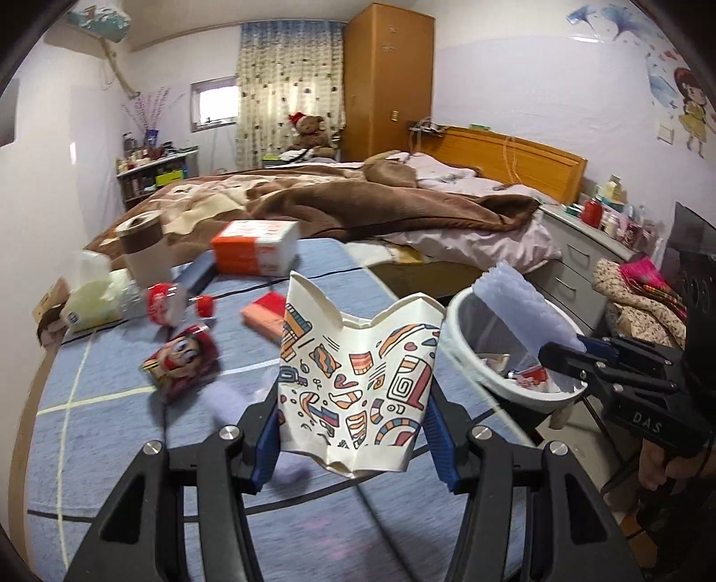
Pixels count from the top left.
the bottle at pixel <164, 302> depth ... 291 millimetres
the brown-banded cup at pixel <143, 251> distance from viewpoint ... 323 millimetres
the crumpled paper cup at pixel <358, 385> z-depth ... 107 millimetres
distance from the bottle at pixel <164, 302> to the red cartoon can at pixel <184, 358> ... 112 millimetres
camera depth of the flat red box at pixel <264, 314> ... 328 millimetres
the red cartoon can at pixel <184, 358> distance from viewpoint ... 231 millimetres
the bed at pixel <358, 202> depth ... 749 millimetres
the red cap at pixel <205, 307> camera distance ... 313 millimetres
